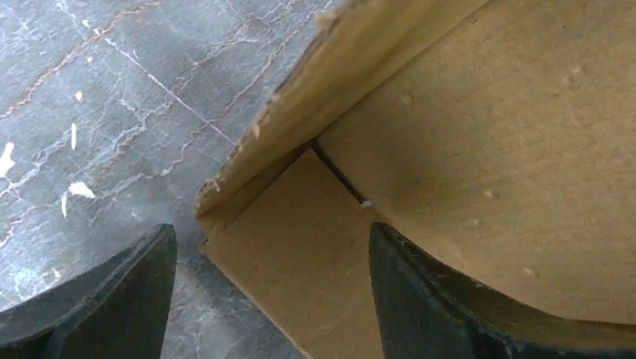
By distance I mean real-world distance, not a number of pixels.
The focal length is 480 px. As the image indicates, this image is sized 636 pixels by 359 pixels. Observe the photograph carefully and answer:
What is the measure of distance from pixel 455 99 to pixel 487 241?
1.95 inches

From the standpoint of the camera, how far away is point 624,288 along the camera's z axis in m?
0.11

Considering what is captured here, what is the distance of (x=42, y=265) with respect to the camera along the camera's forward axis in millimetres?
139

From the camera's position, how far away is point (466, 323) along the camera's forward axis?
0.257 feet

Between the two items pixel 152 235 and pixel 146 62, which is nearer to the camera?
pixel 152 235

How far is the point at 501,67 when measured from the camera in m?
0.09

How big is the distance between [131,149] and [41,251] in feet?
0.14

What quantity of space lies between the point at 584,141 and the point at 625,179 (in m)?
0.01

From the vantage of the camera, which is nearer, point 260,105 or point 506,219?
point 506,219

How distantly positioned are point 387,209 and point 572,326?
81 millimetres

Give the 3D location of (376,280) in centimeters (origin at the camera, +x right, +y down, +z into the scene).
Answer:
(1.6, 2.9, 13.9)

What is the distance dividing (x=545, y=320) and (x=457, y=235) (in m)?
0.06

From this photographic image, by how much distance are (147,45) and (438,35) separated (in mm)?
103

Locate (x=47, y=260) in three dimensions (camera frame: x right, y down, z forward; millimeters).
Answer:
(-83, 25, 139)

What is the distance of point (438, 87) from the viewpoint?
104 mm

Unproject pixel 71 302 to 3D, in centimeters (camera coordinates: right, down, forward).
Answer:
(-4.5, 2.3, 8.4)

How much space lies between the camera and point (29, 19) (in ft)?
0.48

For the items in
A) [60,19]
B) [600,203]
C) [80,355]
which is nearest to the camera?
[80,355]

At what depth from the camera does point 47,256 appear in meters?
0.14

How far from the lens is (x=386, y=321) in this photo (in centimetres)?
12.7

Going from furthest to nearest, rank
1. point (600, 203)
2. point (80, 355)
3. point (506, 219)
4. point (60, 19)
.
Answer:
1. point (60, 19)
2. point (506, 219)
3. point (600, 203)
4. point (80, 355)

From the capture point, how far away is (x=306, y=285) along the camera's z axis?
0.499ft

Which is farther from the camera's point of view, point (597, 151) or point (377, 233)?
point (377, 233)
